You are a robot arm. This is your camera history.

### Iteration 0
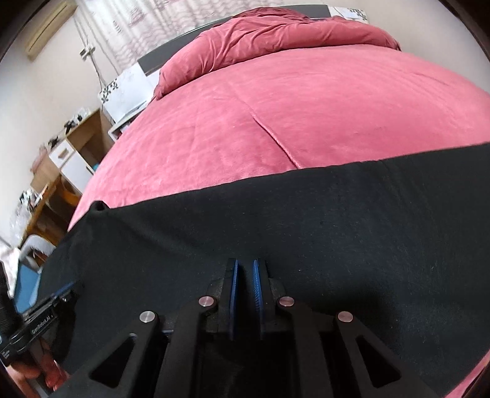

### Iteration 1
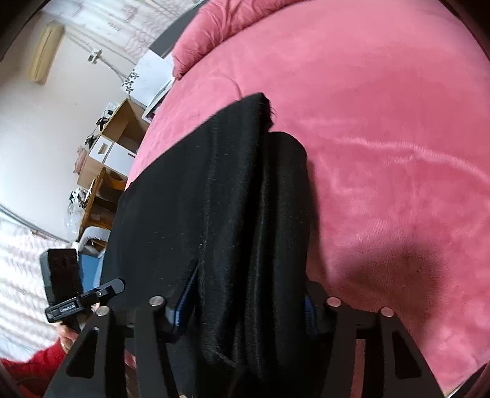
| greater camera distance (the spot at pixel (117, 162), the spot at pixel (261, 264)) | the spot at pixel (117, 162) |
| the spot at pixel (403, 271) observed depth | 8.1 centimeters |
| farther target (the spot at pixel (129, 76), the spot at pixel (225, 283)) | the spot at pixel (129, 76) |
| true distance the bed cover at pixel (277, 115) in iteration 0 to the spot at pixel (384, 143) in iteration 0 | 14.8 centimeters |
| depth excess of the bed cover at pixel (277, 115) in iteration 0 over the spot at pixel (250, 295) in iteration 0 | 15.0 centimeters |
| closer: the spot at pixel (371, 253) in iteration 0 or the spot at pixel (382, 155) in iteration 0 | the spot at pixel (371, 253) in iteration 0 |
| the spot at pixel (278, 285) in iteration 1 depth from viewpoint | 8.2 centimeters |
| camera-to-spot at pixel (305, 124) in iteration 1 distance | 17.1 centimeters |
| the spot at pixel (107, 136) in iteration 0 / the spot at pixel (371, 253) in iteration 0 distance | 250.4 centimeters |
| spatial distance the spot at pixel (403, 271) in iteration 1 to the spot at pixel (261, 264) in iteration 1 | 8.9 centimeters |
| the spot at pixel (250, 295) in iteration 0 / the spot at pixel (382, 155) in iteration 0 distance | 17.3 centimeters |
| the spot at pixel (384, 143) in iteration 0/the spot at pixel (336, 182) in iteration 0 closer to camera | the spot at pixel (336, 182) in iteration 0 |
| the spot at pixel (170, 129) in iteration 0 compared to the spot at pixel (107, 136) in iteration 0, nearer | the spot at pixel (170, 129) in iteration 0 |
